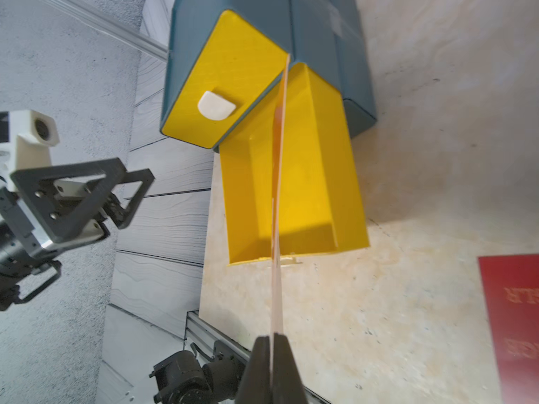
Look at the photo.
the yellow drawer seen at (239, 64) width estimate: 2.8 inches
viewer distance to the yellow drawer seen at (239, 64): 8.6 inches
